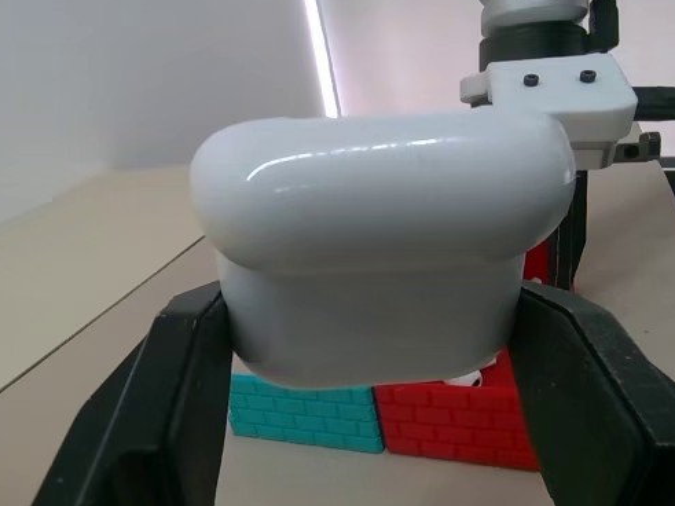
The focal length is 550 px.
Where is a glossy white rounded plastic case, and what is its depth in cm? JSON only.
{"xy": [373, 237], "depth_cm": 7.2}
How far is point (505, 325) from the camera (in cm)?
9.0
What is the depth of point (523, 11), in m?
0.237
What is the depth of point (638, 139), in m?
0.227
